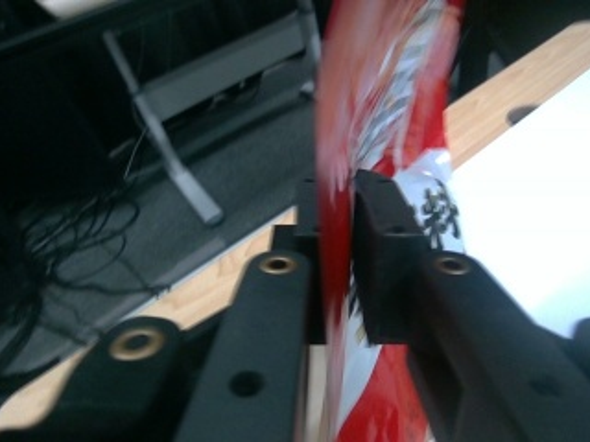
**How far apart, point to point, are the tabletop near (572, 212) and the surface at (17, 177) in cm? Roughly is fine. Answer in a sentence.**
The tabletop near (572, 212) and the surface at (17, 177) sit about 164 cm from each other.

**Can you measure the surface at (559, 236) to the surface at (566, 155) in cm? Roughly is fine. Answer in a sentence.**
The distance separating the surface at (559, 236) and the surface at (566, 155) is roughly 10 cm.

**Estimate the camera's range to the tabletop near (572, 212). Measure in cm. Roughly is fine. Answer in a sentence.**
The estimated depth of the tabletop near (572, 212) from the camera is 29 cm.

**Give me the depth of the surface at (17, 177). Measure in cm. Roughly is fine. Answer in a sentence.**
The surface at (17, 177) has a depth from the camera of 143 cm.

